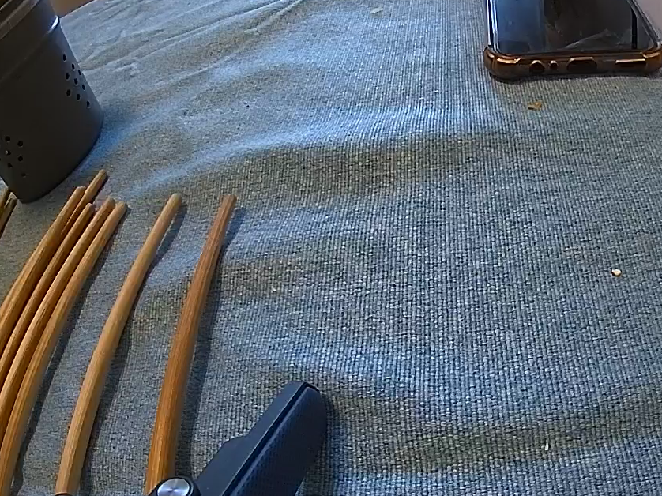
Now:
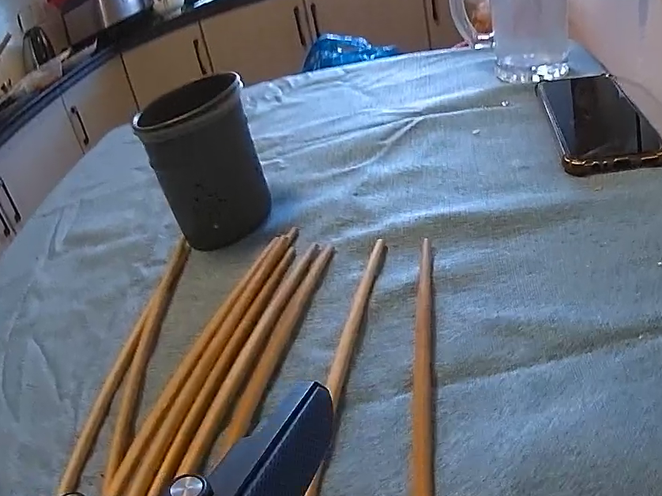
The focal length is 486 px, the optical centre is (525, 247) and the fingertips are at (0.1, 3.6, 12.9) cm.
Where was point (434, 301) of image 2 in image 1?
[210, 316]
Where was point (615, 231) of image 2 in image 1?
[545, 193]
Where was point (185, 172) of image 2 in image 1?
out of view
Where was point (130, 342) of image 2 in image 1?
out of view
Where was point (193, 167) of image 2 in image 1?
out of view
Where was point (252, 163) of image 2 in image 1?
[69, 86]
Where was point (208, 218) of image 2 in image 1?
[13, 165]
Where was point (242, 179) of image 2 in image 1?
[48, 109]
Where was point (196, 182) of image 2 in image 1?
out of view
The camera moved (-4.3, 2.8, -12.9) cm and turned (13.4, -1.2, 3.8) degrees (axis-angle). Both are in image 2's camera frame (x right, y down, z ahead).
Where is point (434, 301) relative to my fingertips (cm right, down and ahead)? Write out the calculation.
In image 1: (210, 316)
Lens distortion: too large to triangulate
Estimated depth ≈ 24.7 cm
Right of the camera = (x − centre x) × depth ÷ focal length = (434 − 525) × 24.7 ÷ 486 = -4.6 cm
Down from the camera = (y − centre y) × depth ÷ focal length = (301 − 247) × 24.7 ÷ 486 = 2.7 cm
From the fingertips = (right, down, depth) − fingertips = (-4.6, 2.7, 24.7) − (0.1, 3.6, 12.9) = (-4.7, -0.9, 11.8) cm
Between the fingers? no
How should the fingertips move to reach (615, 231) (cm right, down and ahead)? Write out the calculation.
In image 1: (545, 193)
Lens distortion: small
Without the rotation = (545, 193) rotated by (-13.4, 1.2, -3.8) degrees = (555, 306)
Parallax in y = 306 − 231 = 75 px
Pixels from centre = 306 − 247 = 59 px
Depth = (focal length × move down − pixels from centre × move ahead) ÷ parallax = (486 × 2.8 − 59 × (-12.9)) ÷ 75 = (1360.8 − (-761.1)) ÷ 75 = 2121.9 ÷ 75 = 28.3 cm
Right of the camera = (x − centre x) × depth ÷ focal length = (615 − 525) × 28.3 ÷ 486 = 5.2 cm
Down from the camera = (y − centre y) × depth ÷ focal length = (231 − 247) × 28.3 ÷ 486 = -0.9 cm
From the fingertips = (right, down, depth) − fingertips = (5.2, -0.9, 28.3) − (0.1, 3.6, 12.9) = (5.1, -4.5, 15.4) cm
Between the fingers? no
